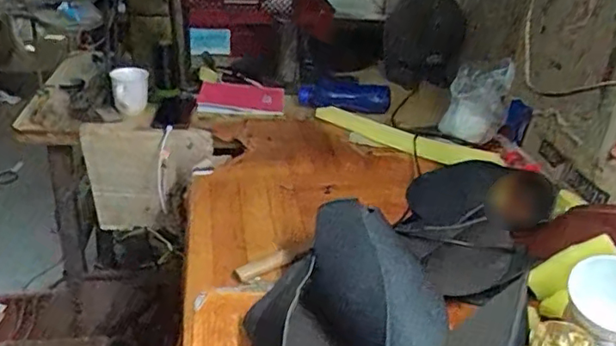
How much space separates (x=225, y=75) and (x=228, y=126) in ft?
0.956

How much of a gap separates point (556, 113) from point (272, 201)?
537mm

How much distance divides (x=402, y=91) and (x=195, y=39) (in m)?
0.706

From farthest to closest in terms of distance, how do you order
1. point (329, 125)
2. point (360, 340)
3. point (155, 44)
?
point (155, 44) → point (329, 125) → point (360, 340)

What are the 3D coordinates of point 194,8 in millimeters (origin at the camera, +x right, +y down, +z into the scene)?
(-389, -567, 2003)

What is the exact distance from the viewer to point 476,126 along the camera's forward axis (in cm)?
124.7

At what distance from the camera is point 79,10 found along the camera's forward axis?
3.843 ft

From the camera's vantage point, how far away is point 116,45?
1505 mm

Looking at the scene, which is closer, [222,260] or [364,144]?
[222,260]

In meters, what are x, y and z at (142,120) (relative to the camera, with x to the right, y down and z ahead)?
(-0.360, -0.113, 1.264)

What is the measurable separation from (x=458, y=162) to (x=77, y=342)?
80.4 centimetres

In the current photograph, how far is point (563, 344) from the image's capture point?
54.8cm

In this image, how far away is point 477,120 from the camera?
4.080 feet

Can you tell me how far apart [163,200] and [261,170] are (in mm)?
292

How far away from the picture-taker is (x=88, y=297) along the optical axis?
1.310 m

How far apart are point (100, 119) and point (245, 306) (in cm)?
68.7

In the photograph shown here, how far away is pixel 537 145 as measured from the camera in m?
1.141

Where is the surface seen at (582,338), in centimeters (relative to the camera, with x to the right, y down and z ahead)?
(26.5, 16.0, 56.3)

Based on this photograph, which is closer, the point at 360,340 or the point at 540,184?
the point at 360,340

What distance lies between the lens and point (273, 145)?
1.201m

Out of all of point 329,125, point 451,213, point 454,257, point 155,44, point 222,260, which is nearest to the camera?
point 454,257

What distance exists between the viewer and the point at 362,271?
73.8cm

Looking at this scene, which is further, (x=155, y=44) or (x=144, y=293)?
(x=155, y=44)
